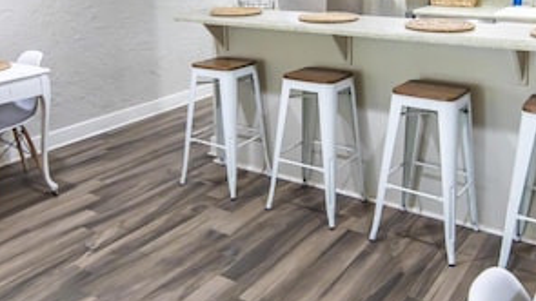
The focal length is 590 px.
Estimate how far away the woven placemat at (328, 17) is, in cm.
328.7
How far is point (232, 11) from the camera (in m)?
3.654
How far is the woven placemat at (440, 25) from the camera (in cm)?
287.7
